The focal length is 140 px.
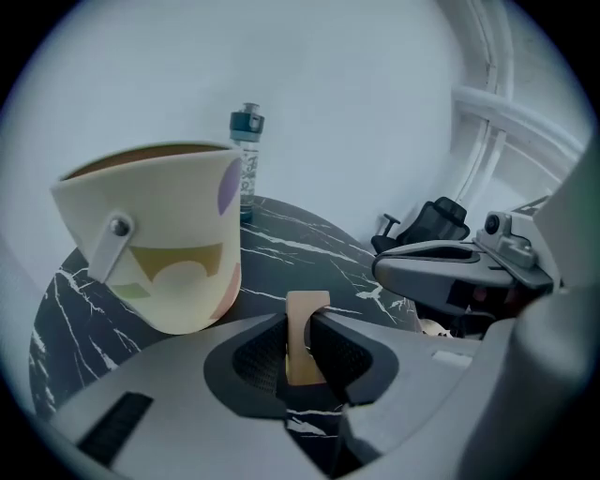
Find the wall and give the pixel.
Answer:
[375,113]

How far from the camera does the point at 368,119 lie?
553mm

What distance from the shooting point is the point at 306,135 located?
530mm

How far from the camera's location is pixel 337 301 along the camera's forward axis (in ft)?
0.763

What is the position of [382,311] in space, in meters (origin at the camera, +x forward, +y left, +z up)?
(0.233, -0.159, -0.137)

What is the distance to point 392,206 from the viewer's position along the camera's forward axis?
1.075 meters

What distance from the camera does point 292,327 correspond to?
0.097 m

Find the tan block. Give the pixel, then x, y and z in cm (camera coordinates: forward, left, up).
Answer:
[307,305], at (10.2, -0.6, -5.0)

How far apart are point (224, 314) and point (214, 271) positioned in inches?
3.59

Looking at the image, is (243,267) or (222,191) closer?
(222,191)

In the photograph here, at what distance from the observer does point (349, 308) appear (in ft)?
0.739

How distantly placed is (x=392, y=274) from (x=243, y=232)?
302 mm

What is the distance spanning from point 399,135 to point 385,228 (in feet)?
2.513

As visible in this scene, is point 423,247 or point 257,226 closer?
point 423,247

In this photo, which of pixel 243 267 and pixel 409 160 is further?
pixel 409 160

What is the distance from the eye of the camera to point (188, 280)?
9.4 cm

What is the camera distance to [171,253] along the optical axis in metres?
0.072

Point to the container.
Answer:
(159, 247)

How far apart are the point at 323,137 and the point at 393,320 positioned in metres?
0.714

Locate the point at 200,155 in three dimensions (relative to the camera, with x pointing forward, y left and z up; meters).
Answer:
(0.062, 0.054, 0.047)
